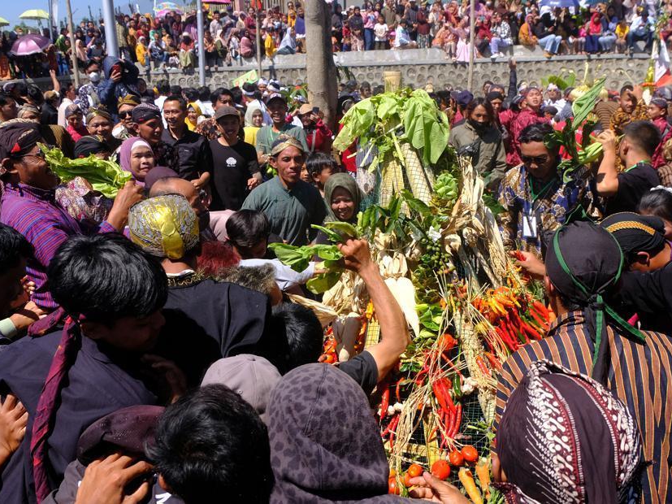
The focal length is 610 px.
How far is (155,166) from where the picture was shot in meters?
4.93

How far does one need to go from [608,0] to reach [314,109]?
1670cm

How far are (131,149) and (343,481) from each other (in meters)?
3.89

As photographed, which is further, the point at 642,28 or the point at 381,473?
the point at 642,28

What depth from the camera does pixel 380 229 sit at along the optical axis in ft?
9.92

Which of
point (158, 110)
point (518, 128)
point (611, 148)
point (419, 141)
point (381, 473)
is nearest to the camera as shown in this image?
point (381, 473)

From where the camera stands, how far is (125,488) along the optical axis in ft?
5.44

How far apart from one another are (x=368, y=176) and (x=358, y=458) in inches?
113

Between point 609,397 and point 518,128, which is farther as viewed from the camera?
point 518,128

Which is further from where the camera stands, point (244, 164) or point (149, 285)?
point (244, 164)

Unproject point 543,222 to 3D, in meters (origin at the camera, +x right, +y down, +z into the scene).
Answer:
(1.37, -0.20, 4.00)

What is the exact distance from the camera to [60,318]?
213 centimetres

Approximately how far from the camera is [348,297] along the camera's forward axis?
9.88 ft

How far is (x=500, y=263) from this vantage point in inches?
125

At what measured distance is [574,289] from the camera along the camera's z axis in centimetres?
207

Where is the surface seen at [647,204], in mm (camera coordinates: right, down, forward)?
(1879, -287, 3662)

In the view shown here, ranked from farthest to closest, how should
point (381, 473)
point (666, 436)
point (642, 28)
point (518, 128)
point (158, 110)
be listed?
point (642, 28) → point (518, 128) → point (158, 110) → point (666, 436) → point (381, 473)

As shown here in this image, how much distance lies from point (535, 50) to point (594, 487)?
19938mm

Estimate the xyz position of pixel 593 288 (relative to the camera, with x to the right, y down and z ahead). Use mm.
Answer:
(870, 122, 2049)

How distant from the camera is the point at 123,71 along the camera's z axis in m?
8.21

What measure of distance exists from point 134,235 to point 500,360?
1723mm

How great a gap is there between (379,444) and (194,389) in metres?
0.51

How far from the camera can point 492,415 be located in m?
2.73
